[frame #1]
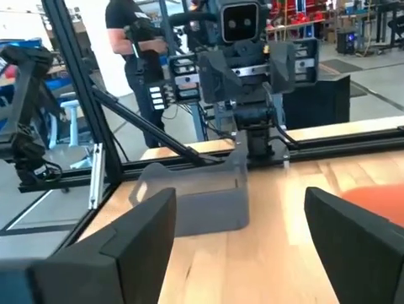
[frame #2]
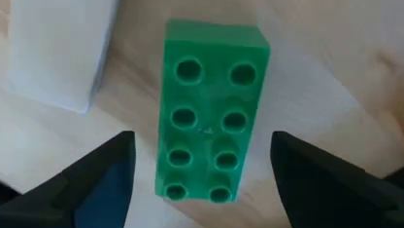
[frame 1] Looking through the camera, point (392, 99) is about 301.6 centimetres away.
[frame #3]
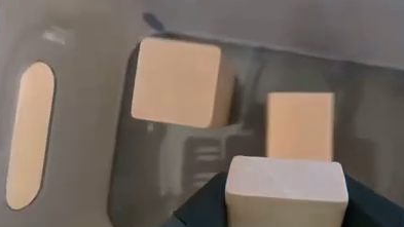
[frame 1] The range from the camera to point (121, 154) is 73.0 centimetres.
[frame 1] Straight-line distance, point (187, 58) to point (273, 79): 10.8 centimetres.
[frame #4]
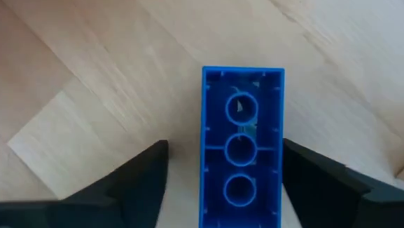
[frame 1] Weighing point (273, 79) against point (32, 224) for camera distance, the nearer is point (273, 79).
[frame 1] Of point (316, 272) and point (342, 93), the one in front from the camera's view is point (316, 272).
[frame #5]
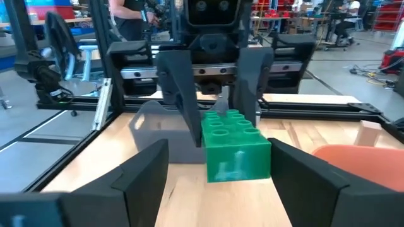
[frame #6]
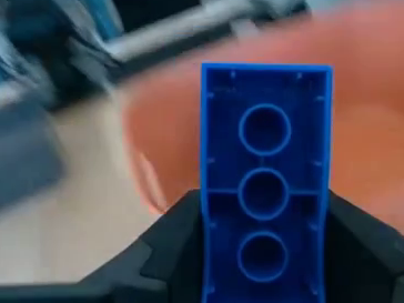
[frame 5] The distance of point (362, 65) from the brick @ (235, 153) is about 503.7 centimetres.
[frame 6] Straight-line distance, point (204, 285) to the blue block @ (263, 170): 3.3 centimetres.
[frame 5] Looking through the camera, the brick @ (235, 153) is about 9.5 centimetres away.
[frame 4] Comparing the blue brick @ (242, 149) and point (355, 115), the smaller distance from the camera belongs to the blue brick @ (242, 149).
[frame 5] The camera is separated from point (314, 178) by 6.9 centimetres.
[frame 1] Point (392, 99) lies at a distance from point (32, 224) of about 383.6 centimetres.
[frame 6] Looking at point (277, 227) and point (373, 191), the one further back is point (373, 191).
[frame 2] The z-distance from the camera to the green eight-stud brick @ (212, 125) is 10.1 centimetres.
